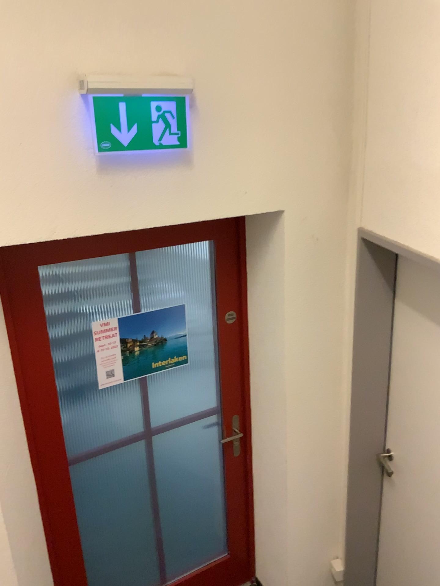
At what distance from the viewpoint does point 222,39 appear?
1.61 metres

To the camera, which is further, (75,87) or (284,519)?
(284,519)

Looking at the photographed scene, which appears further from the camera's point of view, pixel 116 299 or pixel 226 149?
pixel 116 299

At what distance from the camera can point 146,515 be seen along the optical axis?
2365 millimetres

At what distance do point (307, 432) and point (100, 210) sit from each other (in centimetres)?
137

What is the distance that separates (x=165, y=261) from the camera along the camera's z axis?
3160mm

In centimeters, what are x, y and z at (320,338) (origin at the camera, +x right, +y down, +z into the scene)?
(45, 23, 216)

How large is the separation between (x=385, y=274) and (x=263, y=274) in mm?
496

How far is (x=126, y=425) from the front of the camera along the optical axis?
7.10ft

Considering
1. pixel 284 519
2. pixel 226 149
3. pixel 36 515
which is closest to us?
pixel 226 149

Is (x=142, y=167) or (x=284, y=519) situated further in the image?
(x=284, y=519)

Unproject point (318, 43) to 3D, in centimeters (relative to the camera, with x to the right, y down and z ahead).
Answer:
(36, -89, 179)

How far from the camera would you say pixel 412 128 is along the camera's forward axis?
4.89 feet

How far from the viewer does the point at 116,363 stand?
2053 millimetres

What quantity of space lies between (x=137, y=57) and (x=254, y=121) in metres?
0.47

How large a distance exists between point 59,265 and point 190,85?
32.0 inches

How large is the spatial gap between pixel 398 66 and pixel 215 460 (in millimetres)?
1921

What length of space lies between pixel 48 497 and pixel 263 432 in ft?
3.27

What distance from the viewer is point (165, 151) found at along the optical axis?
1570 millimetres

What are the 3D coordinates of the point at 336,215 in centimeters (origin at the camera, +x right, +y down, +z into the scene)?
(48, -29, 201)

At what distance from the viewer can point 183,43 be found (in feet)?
5.04

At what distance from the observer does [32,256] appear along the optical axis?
5.78ft

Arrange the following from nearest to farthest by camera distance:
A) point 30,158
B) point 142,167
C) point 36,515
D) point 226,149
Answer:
point 30,158, point 142,167, point 226,149, point 36,515
